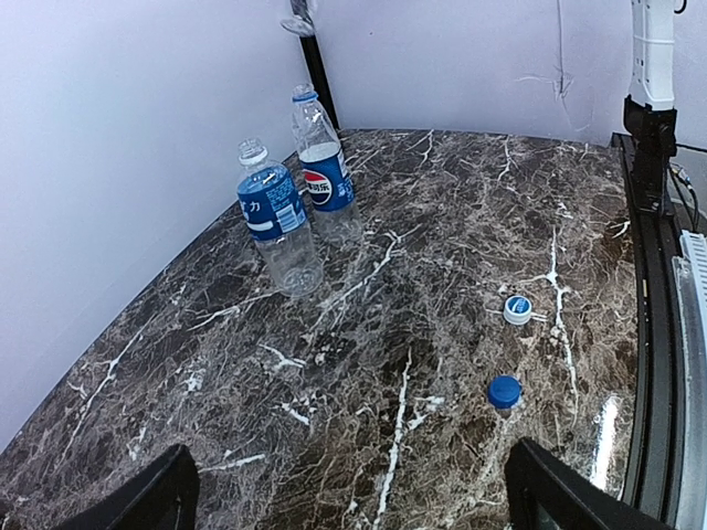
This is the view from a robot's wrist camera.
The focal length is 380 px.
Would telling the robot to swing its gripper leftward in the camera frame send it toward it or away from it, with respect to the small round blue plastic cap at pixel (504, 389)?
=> away from it
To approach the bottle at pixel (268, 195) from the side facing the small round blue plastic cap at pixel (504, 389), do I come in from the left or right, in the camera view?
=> right
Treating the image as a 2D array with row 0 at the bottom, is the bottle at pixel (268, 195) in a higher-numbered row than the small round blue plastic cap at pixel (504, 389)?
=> yes
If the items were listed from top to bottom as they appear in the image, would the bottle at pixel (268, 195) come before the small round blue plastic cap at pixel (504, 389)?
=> yes
